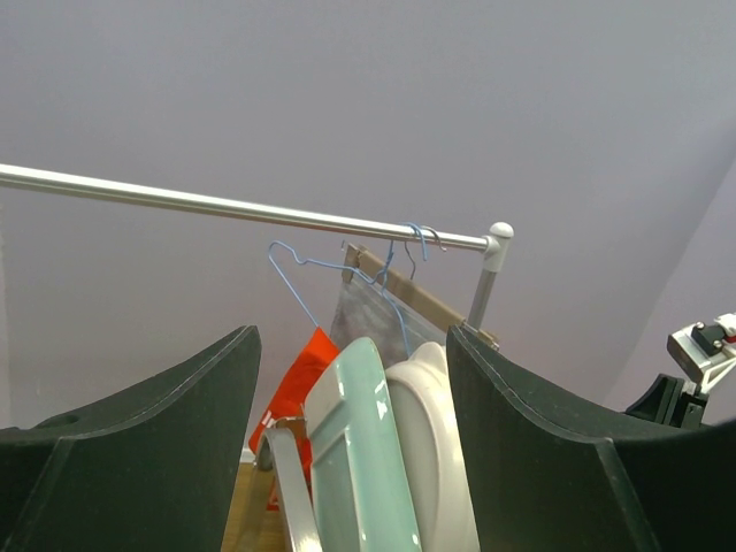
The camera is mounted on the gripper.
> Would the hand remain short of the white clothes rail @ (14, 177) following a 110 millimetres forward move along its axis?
yes
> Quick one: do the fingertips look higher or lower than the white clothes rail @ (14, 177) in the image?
lower
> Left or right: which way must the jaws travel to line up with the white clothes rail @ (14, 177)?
left
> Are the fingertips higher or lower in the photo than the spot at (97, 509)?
higher
